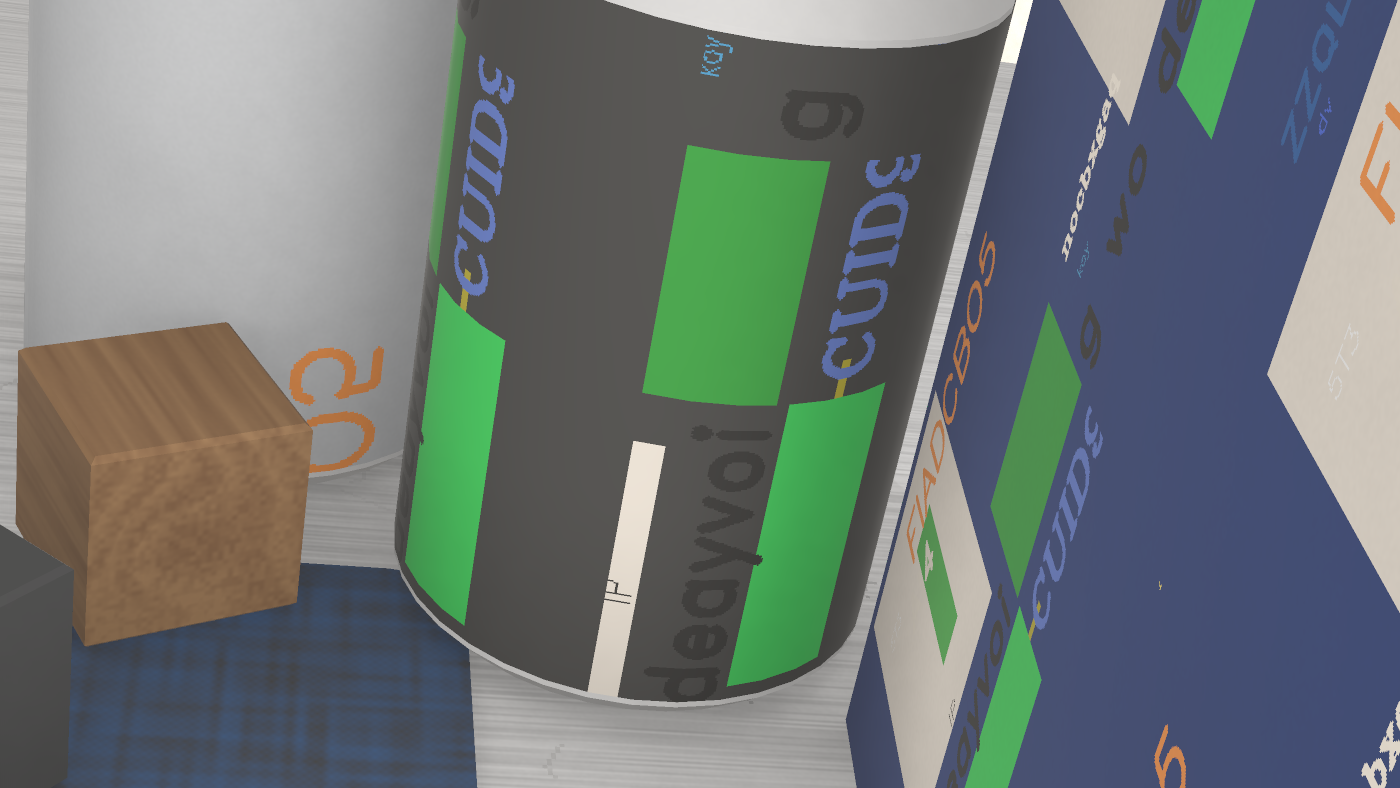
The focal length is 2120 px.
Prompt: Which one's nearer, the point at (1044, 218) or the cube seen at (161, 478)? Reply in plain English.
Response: The point at (1044, 218) is closer to the camera.

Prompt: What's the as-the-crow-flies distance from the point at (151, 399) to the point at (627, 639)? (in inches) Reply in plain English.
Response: Roughly 2.9in in a straight line.

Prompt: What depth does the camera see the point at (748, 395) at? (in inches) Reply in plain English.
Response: I'd estimate 10.9in.

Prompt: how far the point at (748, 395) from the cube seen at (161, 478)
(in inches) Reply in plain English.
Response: 3.2in or so.

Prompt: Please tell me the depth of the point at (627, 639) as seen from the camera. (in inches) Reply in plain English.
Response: 11.7in, roughly.

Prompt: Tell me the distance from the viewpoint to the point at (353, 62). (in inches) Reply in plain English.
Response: That's 12.0in.

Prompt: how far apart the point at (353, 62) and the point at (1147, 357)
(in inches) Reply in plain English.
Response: Around 5.8in.

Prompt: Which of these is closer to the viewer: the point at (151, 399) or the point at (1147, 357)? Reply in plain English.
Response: It's the point at (1147, 357).

